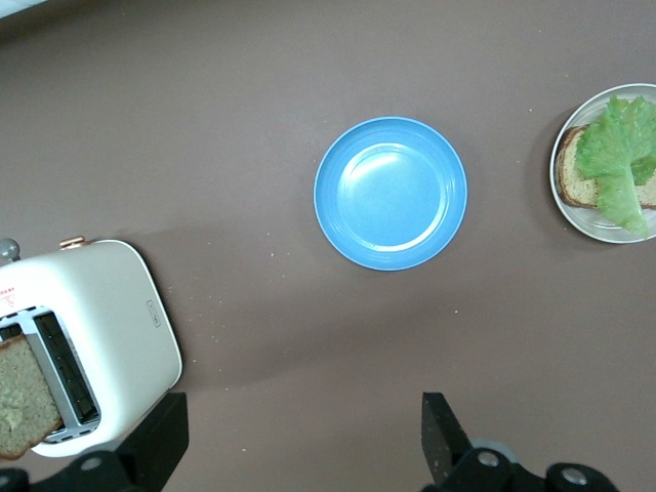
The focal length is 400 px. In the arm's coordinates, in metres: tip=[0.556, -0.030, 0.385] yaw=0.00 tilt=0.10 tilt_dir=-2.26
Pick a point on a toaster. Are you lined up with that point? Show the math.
Toaster: at (83, 301)
Spot straight below the gripper: (341, 251)
Gap right in the picture ≈ -0.271 m
Gap up in the picture ≈ -0.029 m
Picture right, in the arm's axes = (cos(yaw), sin(yaw)) = (cos(0.00), sin(0.00)) = (1.000, 0.000)
Picture up, in the arm's axes = (-sin(yaw), cos(yaw)) = (0.000, 1.000)
Move = gap right × picture right + gap up × picture up = -0.271 × (1.000, 0.000) + (-0.029) × (0.000, 1.000) = (-0.271, -0.029) m
New position = tip + move = (0.556, -0.030) + (-0.271, -0.029) = (0.285, -0.059) m
Distance to move = √((-0.271)² + (-0.029)²) = 0.273 m
Lined up (within 0.02 m)? 0.273 ≥ 0.02, so no
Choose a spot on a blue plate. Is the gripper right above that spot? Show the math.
Blue plate: at (391, 185)
Spot straight below the gripper: (341, 251)
Gap right in the picture ≈ 0.068 m
Gap up in the picture ≈ 0.087 m
Picture right, in the arm's axes = (cos(yaw), sin(yaw)) = (cos(0.00), sin(0.00)) = (1.000, 0.000)
Picture up, in the arm's axes = (-sin(yaw), cos(yaw)) = (0.000, 1.000)
Move = gap right × picture right + gap up × picture up = 0.068 × (1.000, 0.000) + 0.087 × (0.000, 1.000) = (0.068, 0.087) m
New position = tip + move = (0.556, -0.030) + (0.068, 0.087) = (0.624, 0.057) m
Distance to move = √(0.068² + 0.087²) = 0.110 m
Lined up (within 0.02 m)? 0.110 ≥ 0.02, so no
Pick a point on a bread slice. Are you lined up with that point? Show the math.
Bread slice: at (31, 415)
Spot straight below the gripper: (341, 251)
Gap right in the picture ≈ -0.312 m
Gap up in the picture ≈ -0.137 m
Picture right, in the arm's axes = (cos(yaw), sin(yaw)) = (cos(0.00), sin(0.00)) = (1.000, 0.000)
Picture up, in the arm's axes = (-sin(yaw), cos(yaw)) = (0.000, 1.000)
Move = gap right × picture right + gap up × picture up = -0.312 × (1.000, 0.000) + (-0.137) × (0.000, 1.000) = (-0.312, -0.137) m
New position = tip + move = (0.556, -0.030) + (-0.312, -0.137) = (0.244, -0.167) m
Distance to move = √((-0.312)² + (-0.137)²) = 0.341 m
Lined up (within 0.02 m)? 0.341 ≥ 0.02, so no
